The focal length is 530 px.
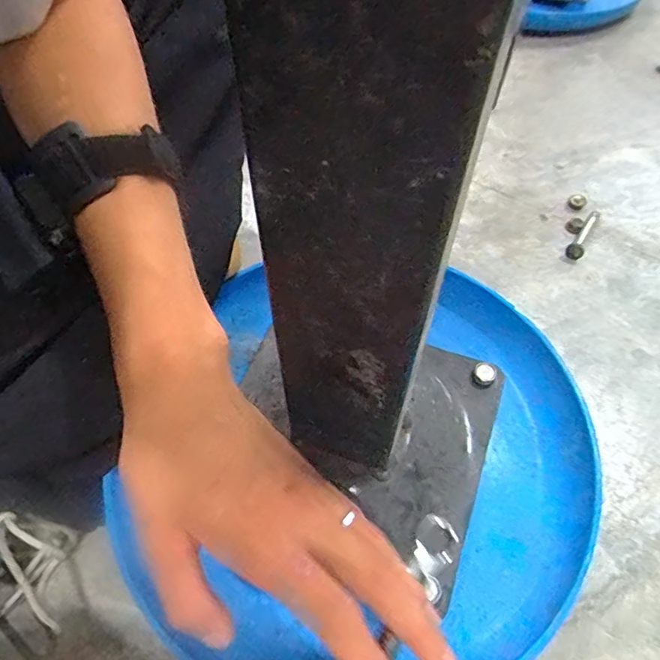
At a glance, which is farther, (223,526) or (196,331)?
(196,331)

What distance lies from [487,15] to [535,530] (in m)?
0.29

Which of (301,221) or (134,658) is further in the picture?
(134,658)

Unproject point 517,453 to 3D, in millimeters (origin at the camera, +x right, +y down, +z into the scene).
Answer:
(122, 80, 342)

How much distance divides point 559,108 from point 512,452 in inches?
17.12

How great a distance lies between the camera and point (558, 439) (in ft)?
1.12

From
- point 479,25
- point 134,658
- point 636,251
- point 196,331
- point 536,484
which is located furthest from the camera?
point 636,251

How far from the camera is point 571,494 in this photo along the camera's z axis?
31.7 cm

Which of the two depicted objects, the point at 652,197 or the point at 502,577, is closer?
the point at 502,577

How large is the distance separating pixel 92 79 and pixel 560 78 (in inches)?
22.00

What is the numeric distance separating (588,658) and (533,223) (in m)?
0.33

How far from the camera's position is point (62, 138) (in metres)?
0.24

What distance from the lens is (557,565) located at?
296 mm

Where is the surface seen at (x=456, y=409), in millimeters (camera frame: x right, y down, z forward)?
(81, 51, 336)

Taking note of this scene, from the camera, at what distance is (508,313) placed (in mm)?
375

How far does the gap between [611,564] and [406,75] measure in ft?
1.05

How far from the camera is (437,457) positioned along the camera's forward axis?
0.32m

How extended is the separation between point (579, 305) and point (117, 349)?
1.150 feet

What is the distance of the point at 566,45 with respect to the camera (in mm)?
652

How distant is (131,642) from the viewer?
0.954 ft

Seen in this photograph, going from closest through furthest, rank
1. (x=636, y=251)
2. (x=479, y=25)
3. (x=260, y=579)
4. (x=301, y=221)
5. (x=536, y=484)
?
(x=479, y=25) → (x=301, y=221) → (x=260, y=579) → (x=536, y=484) → (x=636, y=251)

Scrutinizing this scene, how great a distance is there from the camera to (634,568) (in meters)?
0.31

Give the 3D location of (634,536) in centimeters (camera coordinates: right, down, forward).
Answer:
(18.7, 12.7, 32.3)
